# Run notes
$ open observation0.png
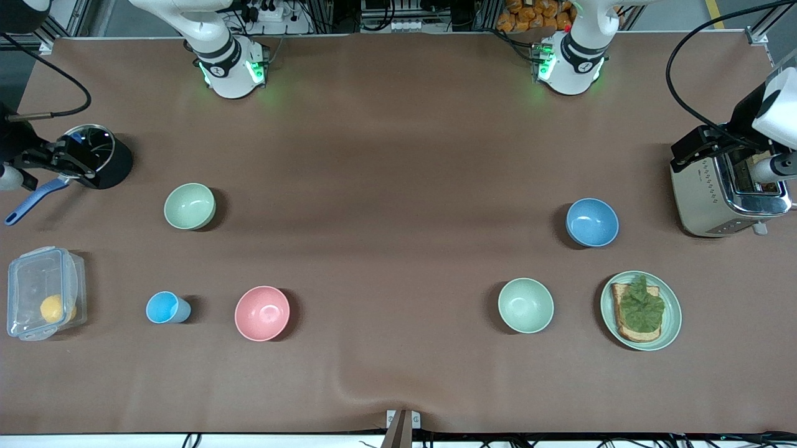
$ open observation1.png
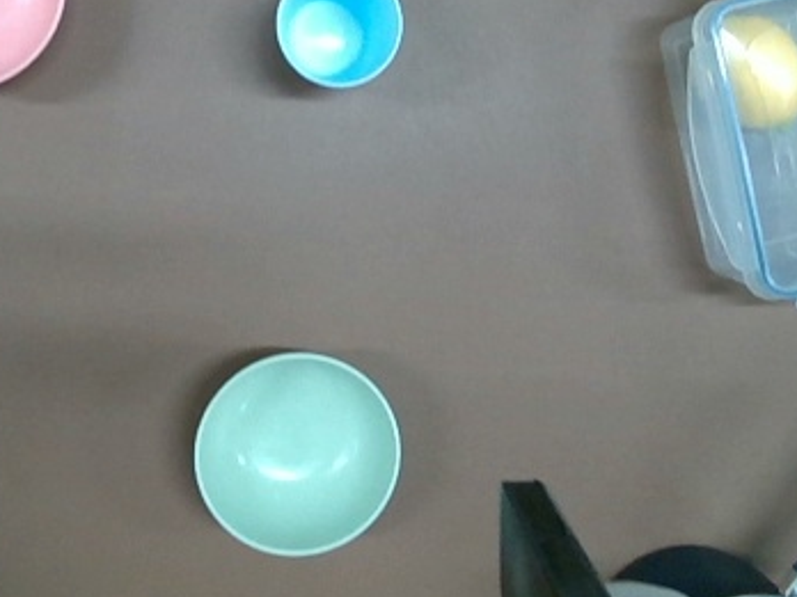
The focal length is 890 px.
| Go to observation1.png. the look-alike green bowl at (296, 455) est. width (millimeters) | 142 |
